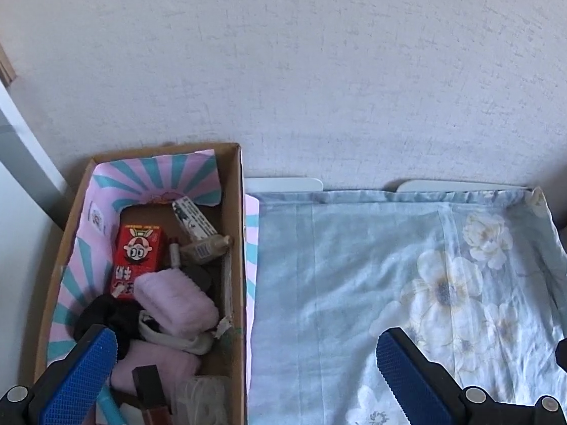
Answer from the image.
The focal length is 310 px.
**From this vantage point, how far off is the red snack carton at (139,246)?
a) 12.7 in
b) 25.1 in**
a) 12.7 in

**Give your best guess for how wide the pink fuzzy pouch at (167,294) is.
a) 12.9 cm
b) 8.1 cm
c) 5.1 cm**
c) 5.1 cm

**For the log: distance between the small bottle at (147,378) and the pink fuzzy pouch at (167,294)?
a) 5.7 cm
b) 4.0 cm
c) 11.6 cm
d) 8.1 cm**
d) 8.1 cm

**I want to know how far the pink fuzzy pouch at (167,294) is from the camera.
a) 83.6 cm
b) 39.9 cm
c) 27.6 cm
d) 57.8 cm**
c) 27.6 cm

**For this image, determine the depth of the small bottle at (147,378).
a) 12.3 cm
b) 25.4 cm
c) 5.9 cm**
b) 25.4 cm

